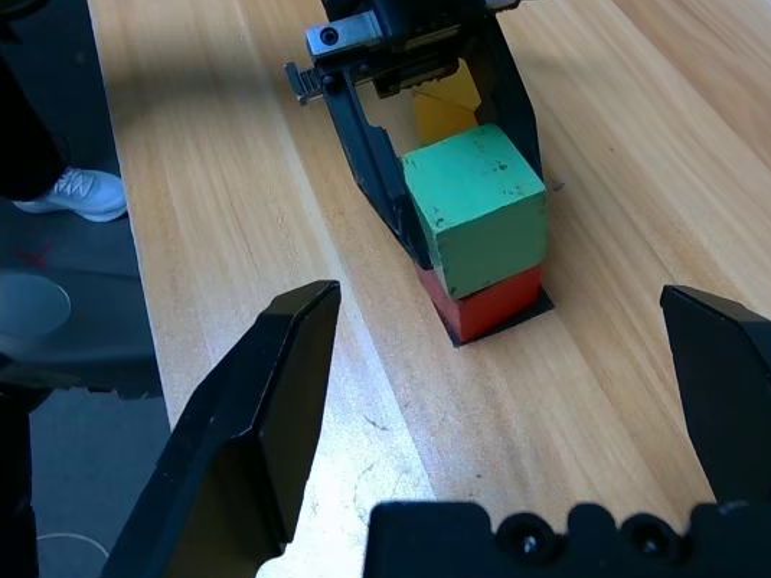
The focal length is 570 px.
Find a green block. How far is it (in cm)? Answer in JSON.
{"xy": [477, 211], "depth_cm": 18.6}
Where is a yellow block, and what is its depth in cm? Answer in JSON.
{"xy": [447, 108], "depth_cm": 27.2}
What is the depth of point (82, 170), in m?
1.229
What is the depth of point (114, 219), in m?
1.262
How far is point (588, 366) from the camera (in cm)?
24.0
